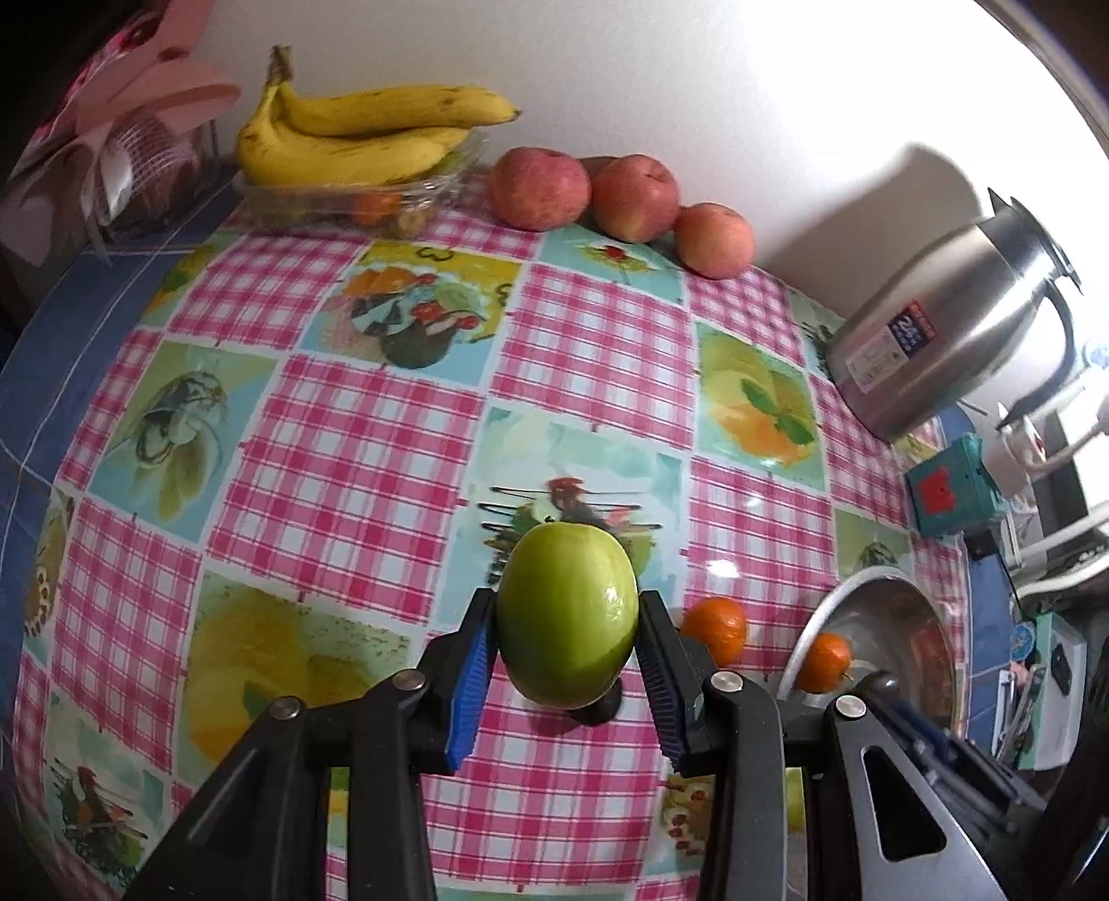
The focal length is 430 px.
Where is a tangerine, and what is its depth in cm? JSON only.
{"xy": [714, 621], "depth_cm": 17.9}
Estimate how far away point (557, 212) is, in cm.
26.9
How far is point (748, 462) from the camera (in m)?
0.254
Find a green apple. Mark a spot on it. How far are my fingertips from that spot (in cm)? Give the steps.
Where the fingertips would meet: pixel (561, 598), depth ≈ 13.1 cm
Green apple: pixel (568, 601), depth ≈ 9.9 cm
Ahead = object depth − fingertip depth = 9.9 − 13.1 = -3.2 cm
Right of the fingertips ≈ 0.2 cm
Down from the fingertips ≈ -0.8 cm
Straight-line distance = √(ahead² + right² + down²) = √((-3.2)² + 0.2² + (-0.8)²) = 3.3 cm
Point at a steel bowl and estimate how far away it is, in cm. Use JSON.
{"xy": [891, 624], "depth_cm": 23.4}
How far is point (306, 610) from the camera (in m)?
0.162
